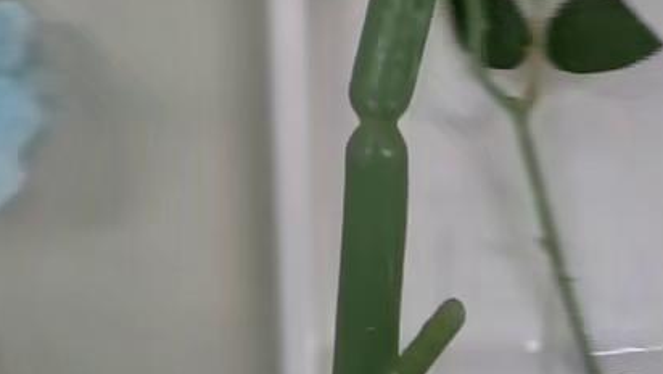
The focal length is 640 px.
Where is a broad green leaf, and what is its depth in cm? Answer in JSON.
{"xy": [586, 33], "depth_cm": 24.3}
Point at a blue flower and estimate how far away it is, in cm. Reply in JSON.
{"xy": [2, 100], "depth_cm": 29.0}
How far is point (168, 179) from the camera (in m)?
0.29
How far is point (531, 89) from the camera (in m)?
0.26
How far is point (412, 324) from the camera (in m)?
0.29
